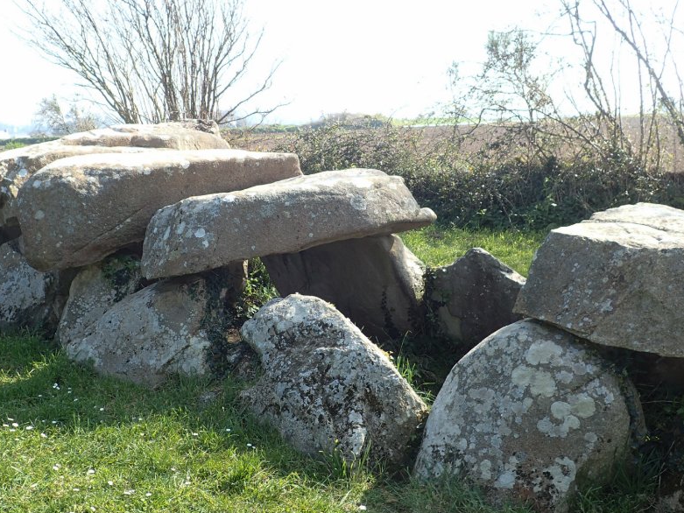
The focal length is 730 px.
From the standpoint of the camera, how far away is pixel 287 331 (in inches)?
198

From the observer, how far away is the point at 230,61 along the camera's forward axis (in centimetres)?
1617

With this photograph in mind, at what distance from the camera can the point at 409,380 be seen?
562 cm

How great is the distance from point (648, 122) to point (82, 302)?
7795mm

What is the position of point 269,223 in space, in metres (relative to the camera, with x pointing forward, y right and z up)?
(5.68, -0.57, 0.26)

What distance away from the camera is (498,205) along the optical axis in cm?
1107

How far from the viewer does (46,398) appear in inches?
209

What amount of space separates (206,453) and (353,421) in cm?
93

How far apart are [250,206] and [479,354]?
2.23m

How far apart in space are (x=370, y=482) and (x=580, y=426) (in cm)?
122

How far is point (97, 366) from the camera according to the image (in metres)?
5.71

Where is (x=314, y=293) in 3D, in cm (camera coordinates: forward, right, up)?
(680, -26, -35)

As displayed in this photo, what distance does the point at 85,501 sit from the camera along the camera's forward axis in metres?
3.97

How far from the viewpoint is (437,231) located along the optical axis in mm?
10572

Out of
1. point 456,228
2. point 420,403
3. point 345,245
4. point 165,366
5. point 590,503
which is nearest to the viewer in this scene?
point 590,503

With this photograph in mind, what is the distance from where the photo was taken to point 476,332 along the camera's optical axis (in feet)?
20.0

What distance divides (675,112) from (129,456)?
834 cm

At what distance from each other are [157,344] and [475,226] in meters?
6.20

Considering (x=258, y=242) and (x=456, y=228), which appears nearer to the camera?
(x=258, y=242)

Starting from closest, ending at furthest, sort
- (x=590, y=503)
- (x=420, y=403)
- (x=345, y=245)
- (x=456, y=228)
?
1. (x=590, y=503)
2. (x=420, y=403)
3. (x=345, y=245)
4. (x=456, y=228)

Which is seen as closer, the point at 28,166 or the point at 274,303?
the point at 274,303

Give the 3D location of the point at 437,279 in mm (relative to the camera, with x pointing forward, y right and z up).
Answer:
(6397, 829, -202)
